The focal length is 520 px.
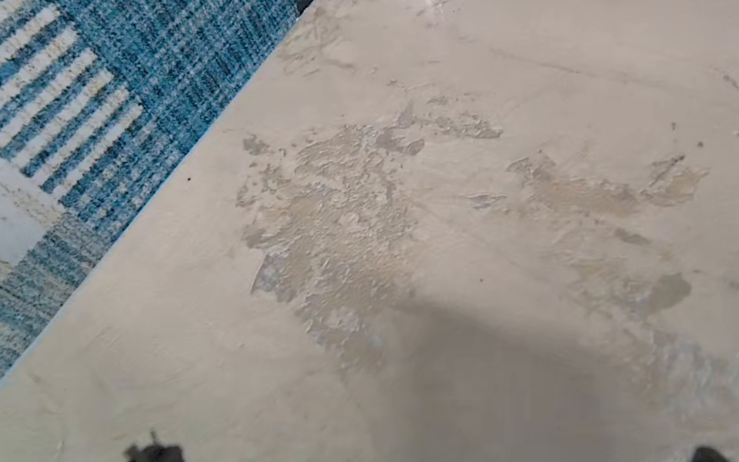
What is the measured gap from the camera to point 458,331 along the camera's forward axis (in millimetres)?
188

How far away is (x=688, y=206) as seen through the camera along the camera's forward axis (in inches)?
7.00

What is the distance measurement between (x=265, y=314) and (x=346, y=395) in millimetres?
50

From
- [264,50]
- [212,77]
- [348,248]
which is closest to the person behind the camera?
[348,248]

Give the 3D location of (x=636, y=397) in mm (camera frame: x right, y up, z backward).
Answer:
(83, -48, -156)

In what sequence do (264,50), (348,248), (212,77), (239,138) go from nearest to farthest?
1. (348,248)
2. (239,138)
3. (212,77)
4. (264,50)

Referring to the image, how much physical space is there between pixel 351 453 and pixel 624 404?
0.293 ft

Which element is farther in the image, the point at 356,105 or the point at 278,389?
the point at 356,105

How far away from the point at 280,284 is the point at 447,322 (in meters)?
0.075

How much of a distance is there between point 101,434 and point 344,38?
21.5 centimetres

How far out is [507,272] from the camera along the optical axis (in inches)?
7.55

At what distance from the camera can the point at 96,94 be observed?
30.3 centimetres

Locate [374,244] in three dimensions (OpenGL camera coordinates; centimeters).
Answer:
(0.3, -0.5, -22.0)

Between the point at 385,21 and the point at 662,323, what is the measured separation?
0.712ft

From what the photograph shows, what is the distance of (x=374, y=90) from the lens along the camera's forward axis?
0.883 feet

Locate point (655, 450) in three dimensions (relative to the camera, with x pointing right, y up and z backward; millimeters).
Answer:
(84, -60, -148)

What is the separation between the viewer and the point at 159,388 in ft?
0.724

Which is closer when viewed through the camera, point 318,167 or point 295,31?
point 318,167

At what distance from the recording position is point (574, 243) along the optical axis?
0.614ft

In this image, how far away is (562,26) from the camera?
24.6 cm

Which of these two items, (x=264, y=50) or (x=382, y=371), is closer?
(x=382, y=371)

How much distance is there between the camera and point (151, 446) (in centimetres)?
20.9

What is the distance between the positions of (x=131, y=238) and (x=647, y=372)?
0.236m
